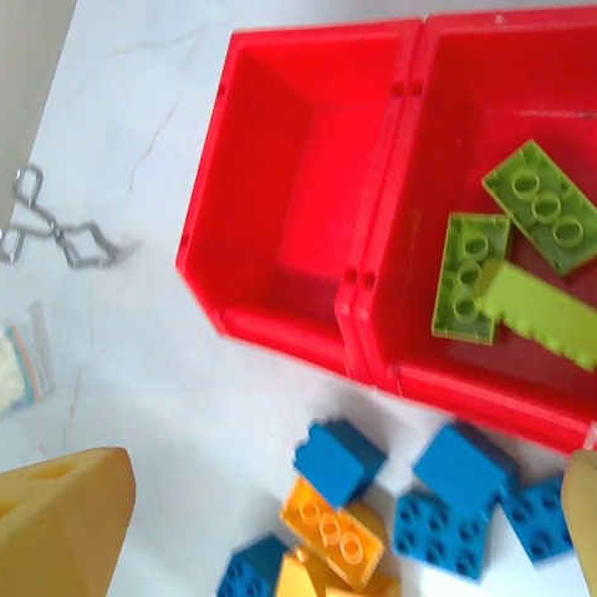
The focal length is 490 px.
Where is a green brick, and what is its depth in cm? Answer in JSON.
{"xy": [478, 239], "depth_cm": 25.4}
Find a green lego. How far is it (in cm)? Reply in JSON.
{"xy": [545, 204], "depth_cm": 24.1}
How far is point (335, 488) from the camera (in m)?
0.271
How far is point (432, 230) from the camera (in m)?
0.253
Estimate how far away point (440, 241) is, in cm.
26.4
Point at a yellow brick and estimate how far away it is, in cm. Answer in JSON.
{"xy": [348, 537], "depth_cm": 27.4}
